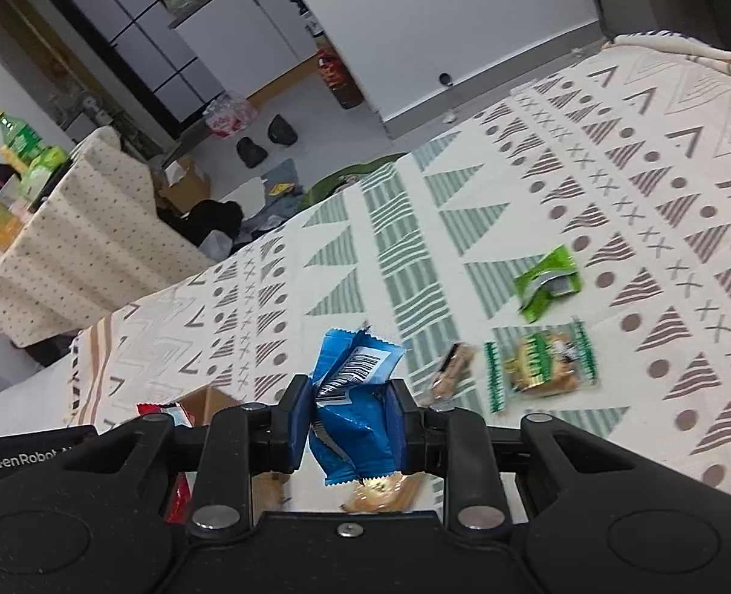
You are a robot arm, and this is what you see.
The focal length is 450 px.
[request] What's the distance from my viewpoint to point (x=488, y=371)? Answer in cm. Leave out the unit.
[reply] 33.9
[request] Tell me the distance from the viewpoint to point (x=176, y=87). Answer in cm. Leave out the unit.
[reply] 281.5
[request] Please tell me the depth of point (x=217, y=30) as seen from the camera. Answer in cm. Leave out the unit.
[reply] 214.3
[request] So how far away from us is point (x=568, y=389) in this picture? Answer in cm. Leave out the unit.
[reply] 30.3
